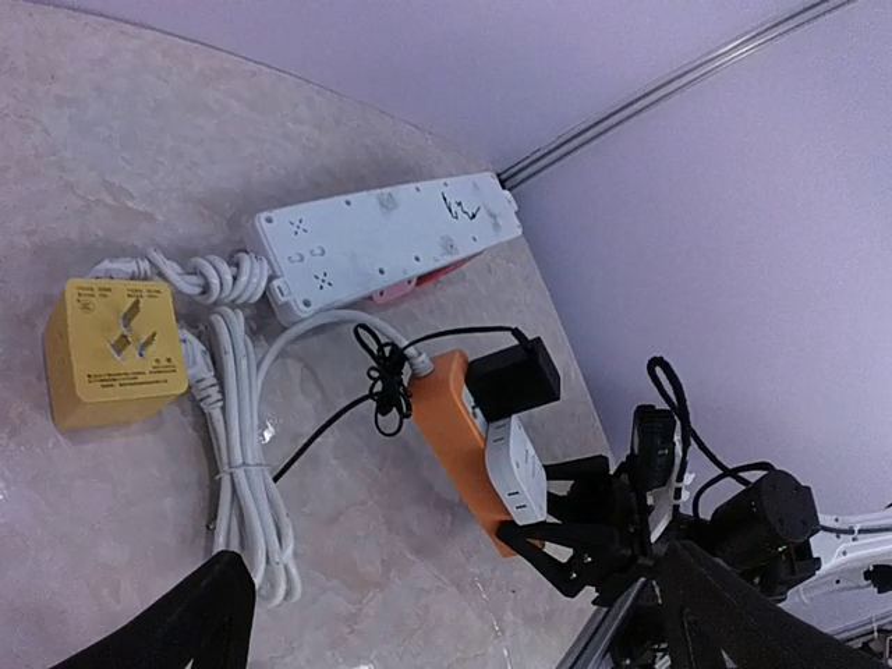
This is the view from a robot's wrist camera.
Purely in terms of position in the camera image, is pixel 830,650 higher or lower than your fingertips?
Pixel 830,650 is lower in the camera image.

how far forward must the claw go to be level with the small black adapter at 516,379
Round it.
The small black adapter at 516,379: 18 cm.

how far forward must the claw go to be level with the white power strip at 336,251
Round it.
The white power strip at 336,251: 27 cm.

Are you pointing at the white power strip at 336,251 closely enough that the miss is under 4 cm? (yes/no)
no

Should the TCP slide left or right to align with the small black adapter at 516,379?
Looks like right.

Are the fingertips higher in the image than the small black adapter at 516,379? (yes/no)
No.

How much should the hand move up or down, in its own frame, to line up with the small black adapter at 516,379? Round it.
Shift 6 cm down.

